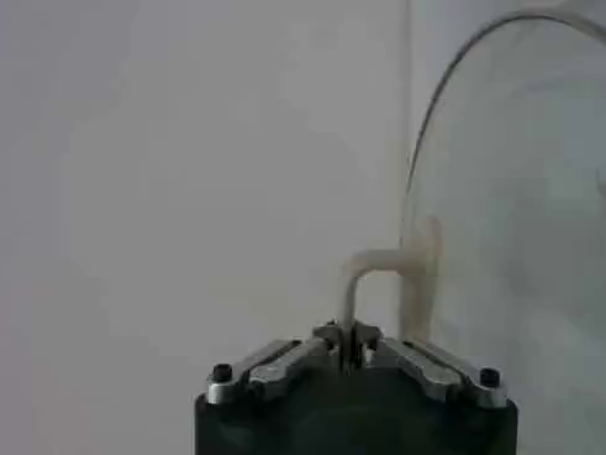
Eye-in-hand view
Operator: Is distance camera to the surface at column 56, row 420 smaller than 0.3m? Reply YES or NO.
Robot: NO
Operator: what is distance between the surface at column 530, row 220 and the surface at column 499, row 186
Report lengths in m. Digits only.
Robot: 0.040
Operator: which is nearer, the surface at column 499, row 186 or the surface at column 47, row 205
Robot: surface at column 499, row 186
